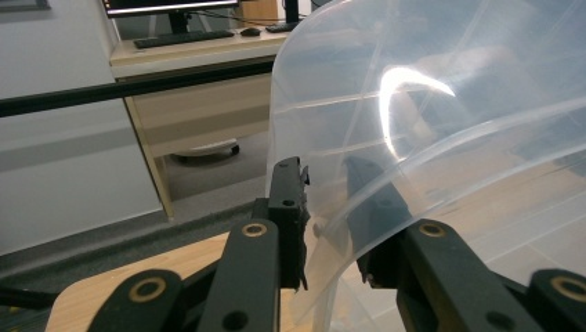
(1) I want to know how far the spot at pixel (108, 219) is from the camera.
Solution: 4.3 feet
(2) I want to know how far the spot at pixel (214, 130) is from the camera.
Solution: 4.5 feet
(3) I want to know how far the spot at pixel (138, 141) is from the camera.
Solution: 4.0 feet
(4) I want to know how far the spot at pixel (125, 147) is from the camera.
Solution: 3.9 feet
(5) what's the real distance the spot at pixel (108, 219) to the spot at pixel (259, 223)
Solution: 4.9 feet
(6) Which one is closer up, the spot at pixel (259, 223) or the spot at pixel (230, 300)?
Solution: The spot at pixel (230, 300)
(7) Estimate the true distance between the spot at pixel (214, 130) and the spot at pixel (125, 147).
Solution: 1.2 feet
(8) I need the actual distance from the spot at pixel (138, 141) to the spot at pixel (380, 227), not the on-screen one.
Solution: 4.4 feet
